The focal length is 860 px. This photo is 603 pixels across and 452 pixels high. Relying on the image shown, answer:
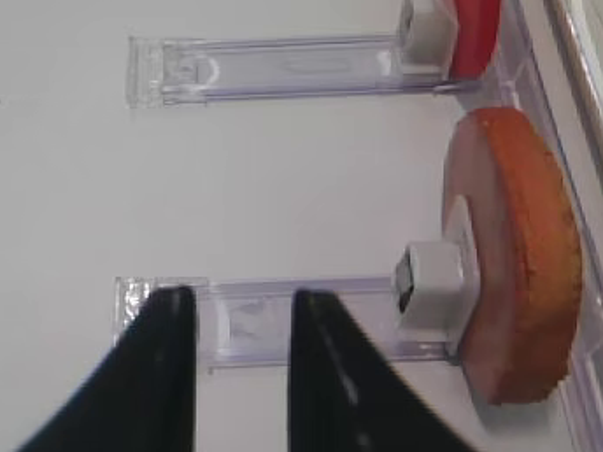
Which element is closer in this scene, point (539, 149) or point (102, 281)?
point (539, 149)

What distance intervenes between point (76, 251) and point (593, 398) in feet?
0.614

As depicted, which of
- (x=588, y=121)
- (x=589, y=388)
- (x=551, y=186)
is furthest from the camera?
(x=588, y=121)

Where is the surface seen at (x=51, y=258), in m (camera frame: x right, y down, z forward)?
(-0.095, 0.012, 0.324)

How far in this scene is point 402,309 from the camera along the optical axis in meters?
0.281

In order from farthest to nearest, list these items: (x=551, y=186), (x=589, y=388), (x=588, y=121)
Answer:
(x=588, y=121) > (x=589, y=388) > (x=551, y=186)

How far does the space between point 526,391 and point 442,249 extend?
0.047 metres

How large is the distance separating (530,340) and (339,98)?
0.474 feet

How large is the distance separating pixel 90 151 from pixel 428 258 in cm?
15.1

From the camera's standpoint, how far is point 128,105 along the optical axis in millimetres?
354

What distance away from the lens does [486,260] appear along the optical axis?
0.853ft

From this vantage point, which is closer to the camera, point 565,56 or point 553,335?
point 553,335

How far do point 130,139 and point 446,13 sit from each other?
0.135 metres

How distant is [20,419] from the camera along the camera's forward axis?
0.982 feet

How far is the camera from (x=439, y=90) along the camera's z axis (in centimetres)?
35.2

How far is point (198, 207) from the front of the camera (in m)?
0.333

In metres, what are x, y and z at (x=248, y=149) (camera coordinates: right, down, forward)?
(-0.021, -0.031, 0.344)

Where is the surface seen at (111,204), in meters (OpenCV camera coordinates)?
(-0.075, -0.008, 0.334)

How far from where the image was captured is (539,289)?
9.19 inches

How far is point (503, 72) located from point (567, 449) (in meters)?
0.144

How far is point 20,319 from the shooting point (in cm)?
31.4

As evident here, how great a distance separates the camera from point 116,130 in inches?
13.73

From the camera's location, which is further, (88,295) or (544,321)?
(88,295)
